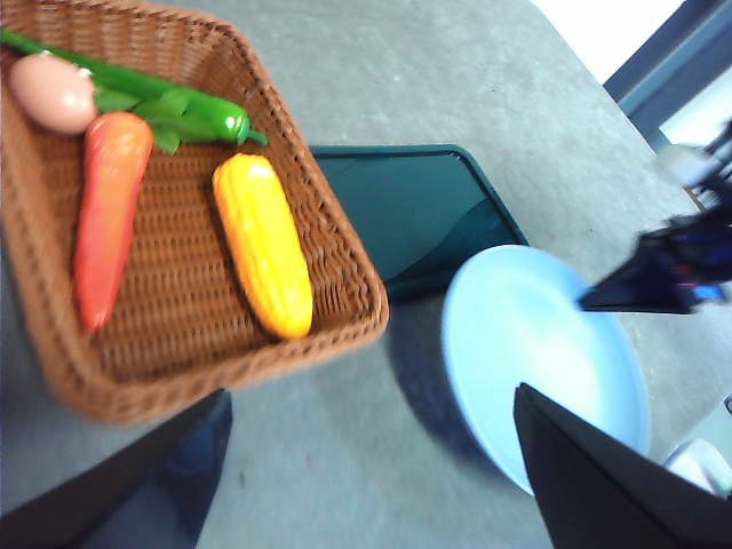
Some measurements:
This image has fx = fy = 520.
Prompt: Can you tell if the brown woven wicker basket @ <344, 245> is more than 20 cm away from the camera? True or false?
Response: true

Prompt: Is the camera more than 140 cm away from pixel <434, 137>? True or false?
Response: false

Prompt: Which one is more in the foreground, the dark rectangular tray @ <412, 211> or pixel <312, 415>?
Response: pixel <312, 415>

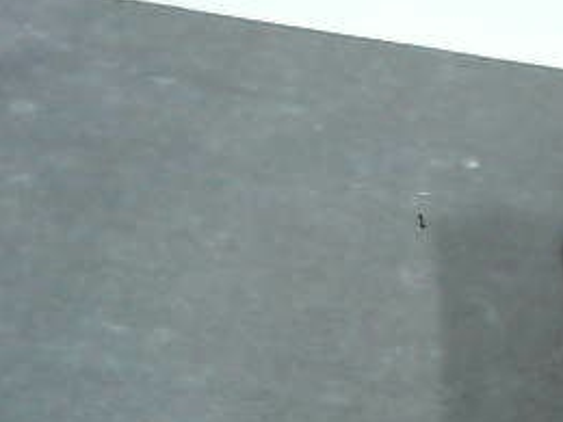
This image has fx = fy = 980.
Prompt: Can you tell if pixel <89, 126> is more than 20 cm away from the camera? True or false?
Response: true

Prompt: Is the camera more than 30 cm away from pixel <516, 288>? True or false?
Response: true

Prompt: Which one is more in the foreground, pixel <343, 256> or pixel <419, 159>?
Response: pixel <343, 256>

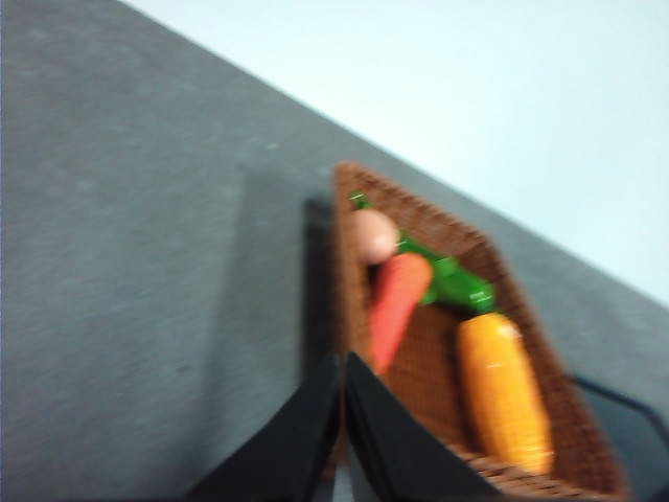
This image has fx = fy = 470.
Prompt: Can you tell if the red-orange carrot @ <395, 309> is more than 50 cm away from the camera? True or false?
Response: false

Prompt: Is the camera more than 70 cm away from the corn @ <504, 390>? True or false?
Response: false

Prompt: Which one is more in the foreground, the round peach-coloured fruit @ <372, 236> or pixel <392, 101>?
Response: round peach-coloured fruit @ <372, 236>

